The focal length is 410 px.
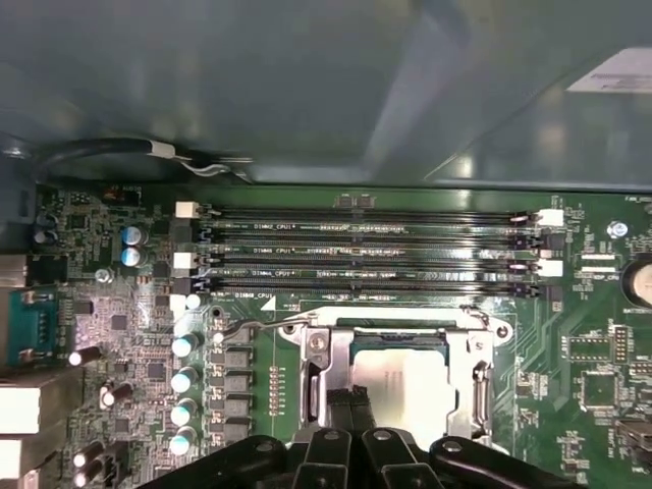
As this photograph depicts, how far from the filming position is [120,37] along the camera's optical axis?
70mm

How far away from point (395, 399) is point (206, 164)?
0.123 metres

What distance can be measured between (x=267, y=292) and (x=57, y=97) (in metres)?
0.107

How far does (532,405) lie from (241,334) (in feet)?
0.433

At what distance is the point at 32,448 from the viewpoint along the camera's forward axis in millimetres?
154

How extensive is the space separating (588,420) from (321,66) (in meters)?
0.192

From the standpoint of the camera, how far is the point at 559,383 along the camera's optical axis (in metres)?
0.179

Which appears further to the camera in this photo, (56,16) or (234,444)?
(234,444)

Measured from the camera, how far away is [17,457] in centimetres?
14.8

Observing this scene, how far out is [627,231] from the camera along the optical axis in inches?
7.12

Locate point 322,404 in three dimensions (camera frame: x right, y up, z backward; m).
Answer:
(-0.001, -0.065, -0.168)

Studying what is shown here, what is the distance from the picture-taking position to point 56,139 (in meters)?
0.119

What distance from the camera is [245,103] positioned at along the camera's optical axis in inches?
3.86

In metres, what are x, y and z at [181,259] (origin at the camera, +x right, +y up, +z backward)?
(-0.056, -0.004, -0.160)

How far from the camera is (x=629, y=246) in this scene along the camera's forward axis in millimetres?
181

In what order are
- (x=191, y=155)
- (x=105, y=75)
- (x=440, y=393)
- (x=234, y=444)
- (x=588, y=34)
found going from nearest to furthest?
(x=588, y=34) < (x=105, y=75) < (x=234, y=444) < (x=191, y=155) < (x=440, y=393)

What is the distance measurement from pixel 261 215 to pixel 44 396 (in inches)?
4.27

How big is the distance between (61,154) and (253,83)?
69mm

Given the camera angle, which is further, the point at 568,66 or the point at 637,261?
the point at 637,261

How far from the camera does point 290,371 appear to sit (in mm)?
177

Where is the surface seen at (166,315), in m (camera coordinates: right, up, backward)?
(-0.069, -0.029, -0.177)

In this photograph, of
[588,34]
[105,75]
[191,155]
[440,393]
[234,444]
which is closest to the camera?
[588,34]

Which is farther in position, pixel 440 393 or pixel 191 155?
pixel 440 393
